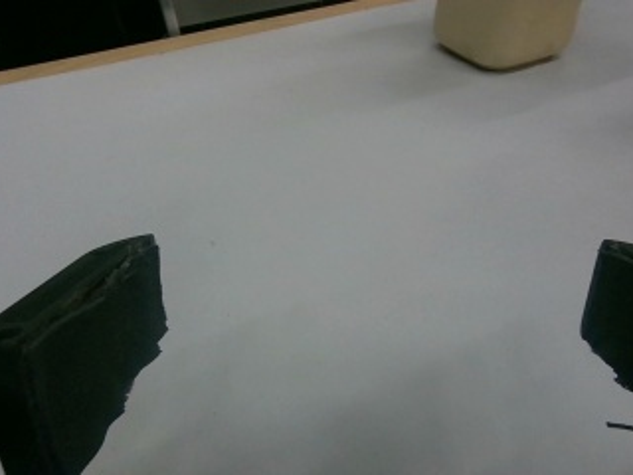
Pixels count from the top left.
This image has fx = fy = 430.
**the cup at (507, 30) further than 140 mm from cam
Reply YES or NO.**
YES

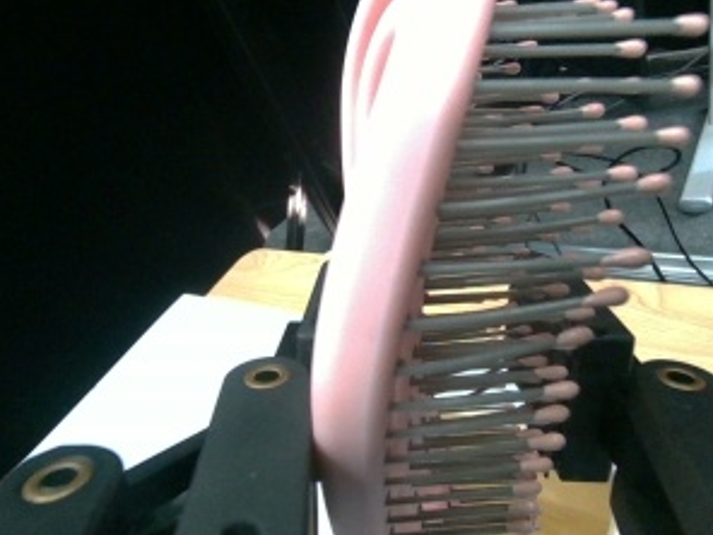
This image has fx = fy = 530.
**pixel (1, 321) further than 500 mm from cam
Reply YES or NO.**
YES

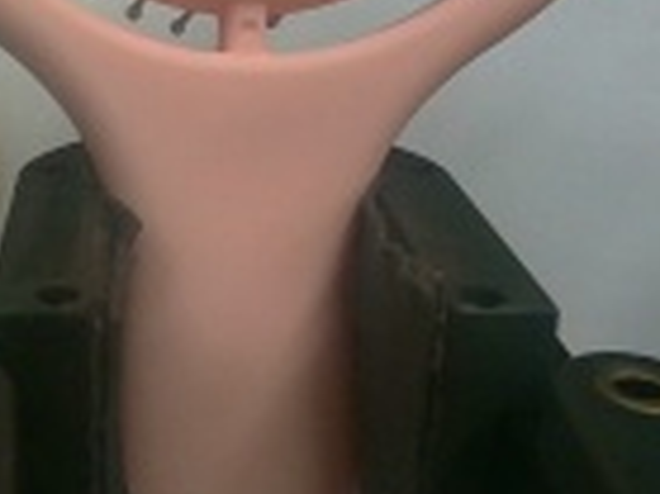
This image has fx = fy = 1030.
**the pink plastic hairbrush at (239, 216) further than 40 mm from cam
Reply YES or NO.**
YES

